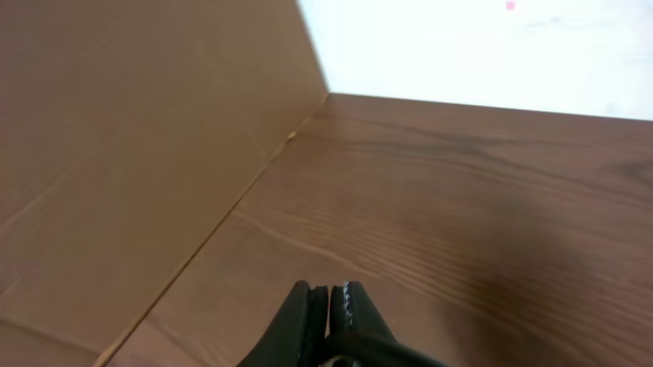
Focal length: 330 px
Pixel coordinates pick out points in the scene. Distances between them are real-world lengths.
Please determine how far apart pixel <165, 262> and pixel <188, 141> are. Round it. Tell me briefly.
approx 0.18 metres

Please determine how far apart pixel <155, 19> and pixel <387, 83> are. Round it. Tell me briefly.
approx 0.40 metres

Please determine how far apart pixel <550, 147> and pixel <528, 339> are. Round it. Tell me briefly.
approx 0.28 metres

How far into the scene is pixel <165, 262>, counting from the camera? Round it. Tell me briefly.
0.49 metres or so.

From this vantage point, how far off is pixel <387, 83>? Round it. Tell me briefly.
Approximately 0.63 metres.

Is it more than 0.1 metres from the camera to pixel <528, 339>? Reply YES or NO.
YES.

From the camera, how far is pixel <104, 141>? Round it. Tell me briefly.
Close to 0.39 metres.

Out of pixel <155, 19> and pixel <188, 141>, which is closer in? Tell me briefly.
Should be pixel <155, 19>.

